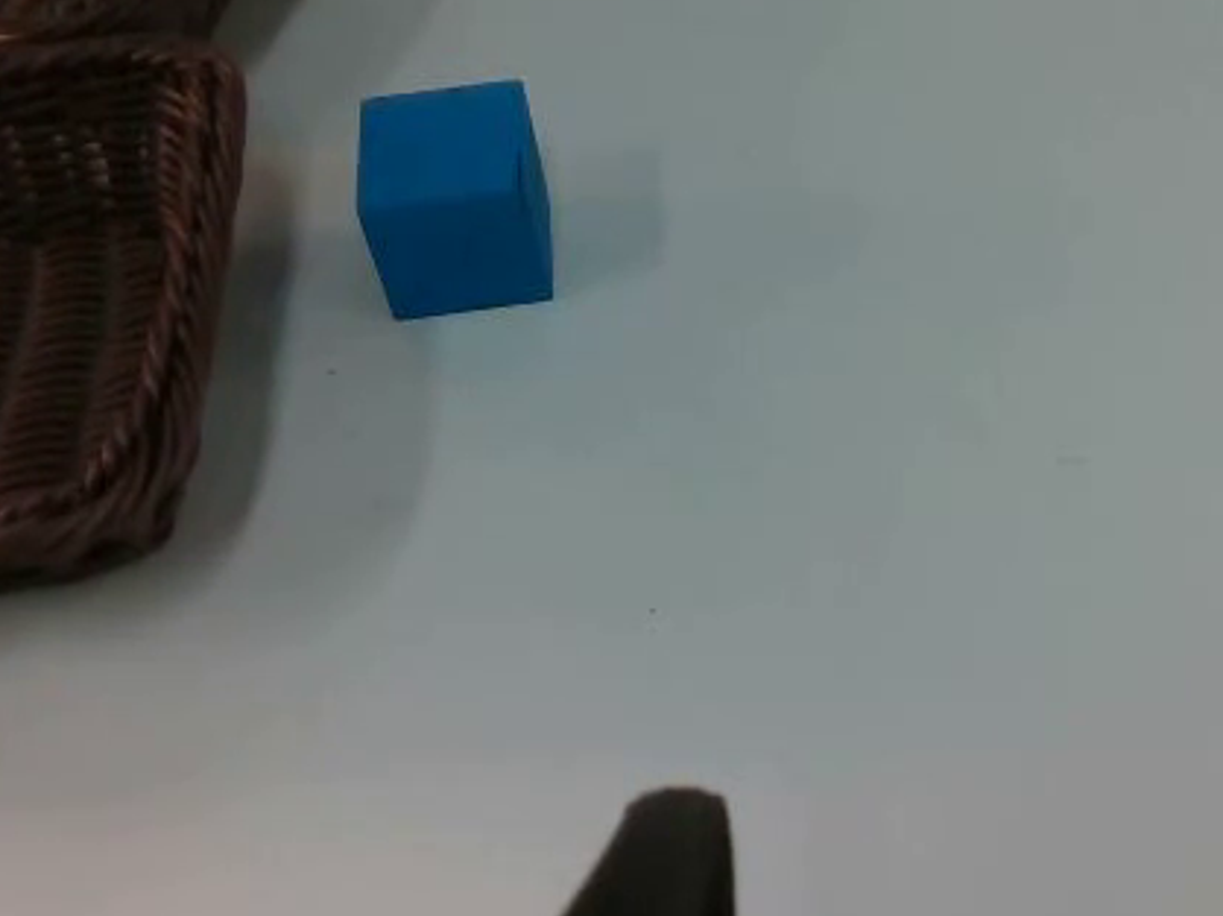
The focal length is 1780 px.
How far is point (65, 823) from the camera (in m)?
0.451
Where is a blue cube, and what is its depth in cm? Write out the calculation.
Location: (449, 171)
Endpoints: (438, 93), (465, 307)
Span in the image = √((465 - 438)² + (307 - 93)²) = 216 px
Physical span ≈ 6.6 cm
Depth = focal length × physical span / span in the image = 1780 × 6.6 / 216 = 54.4 cm
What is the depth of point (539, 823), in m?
0.441
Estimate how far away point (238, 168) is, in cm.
52.6
